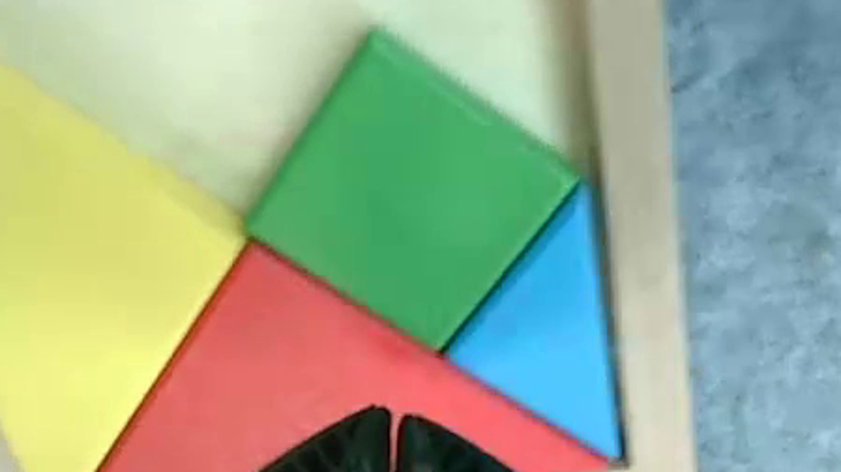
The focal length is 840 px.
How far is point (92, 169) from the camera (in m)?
0.118
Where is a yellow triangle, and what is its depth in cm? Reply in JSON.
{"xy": [72, 257], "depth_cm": 12.4}
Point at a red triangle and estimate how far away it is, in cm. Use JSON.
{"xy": [280, 358], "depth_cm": 13.0}
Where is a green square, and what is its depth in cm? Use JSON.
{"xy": [413, 191], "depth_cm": 11.8}
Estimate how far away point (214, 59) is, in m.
0.120
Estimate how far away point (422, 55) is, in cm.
11.8
